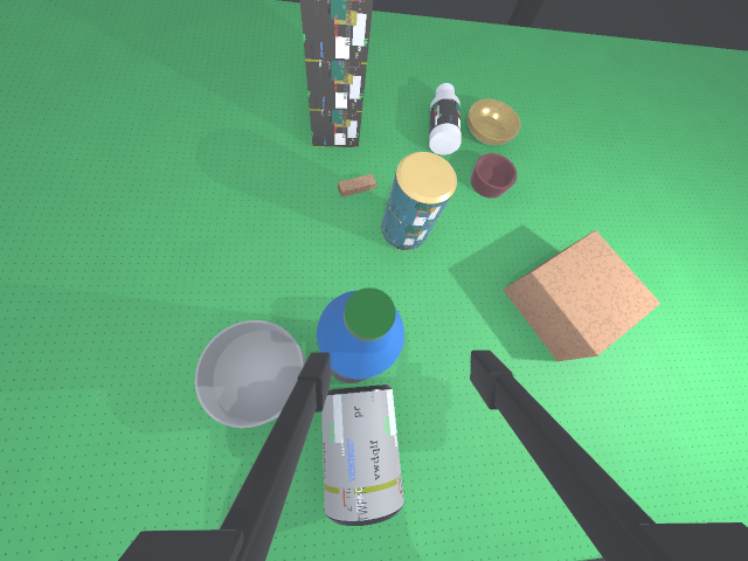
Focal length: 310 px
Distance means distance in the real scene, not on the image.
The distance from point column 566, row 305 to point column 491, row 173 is 24.0 centimetres.
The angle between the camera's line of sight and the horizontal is 69 deg.
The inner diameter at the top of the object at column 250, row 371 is 9.9 centimetres.
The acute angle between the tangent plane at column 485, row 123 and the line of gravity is 90 deg.
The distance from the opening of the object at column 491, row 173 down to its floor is 2.3 centimetres.
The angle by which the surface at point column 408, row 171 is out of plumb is 90 deg.
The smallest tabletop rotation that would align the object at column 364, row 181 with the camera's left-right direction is 22 deg.
